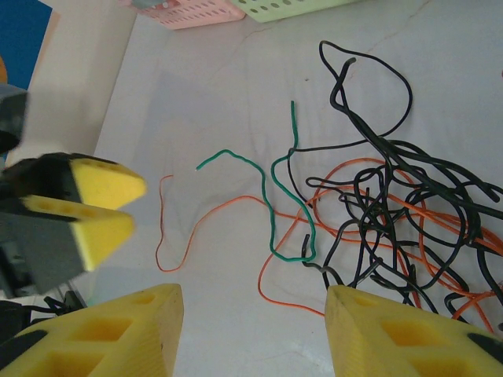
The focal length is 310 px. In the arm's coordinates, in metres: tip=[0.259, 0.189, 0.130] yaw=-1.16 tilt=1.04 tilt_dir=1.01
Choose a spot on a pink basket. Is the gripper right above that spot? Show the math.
Pink basket: at (174, 13)
Where the gripper would land: (394, 297)
Offset right in the image ≈ -0.212 m
Offset up in the image ≈ 0.339 m
Image right, in the arm's axes = (cos(yaw), sin(yaw)) = (cos(-1.16), sin(-1.16)) = (0.399, -0.917)
Image up, in the arm's axes = (-sin(yaw), cos(yaw)) = (0.917, 0.399)
Move = offset right × image right + offset up × image up = -0.212 × (0.399, -0.917) + 0.339 × (0.917, 0.399) = (0.226, 0.330) m
New position = tip + move = (0.259, 0.189) + (0.226, 0.330) = (0.485, 0.519) m
Distance to move = √(0.226² + 0.330²) = 0.400 m
Lined up (within 0.02 m)? 0.400 ≥ 0.02, so no
